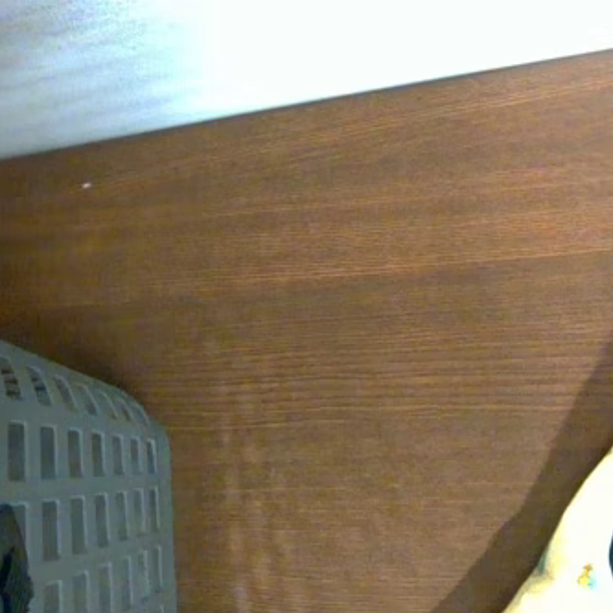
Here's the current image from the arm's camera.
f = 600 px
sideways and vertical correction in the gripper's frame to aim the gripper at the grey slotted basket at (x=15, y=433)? Left: 0.150 m, down: 0.104 m
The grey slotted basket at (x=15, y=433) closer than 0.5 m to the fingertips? Yes
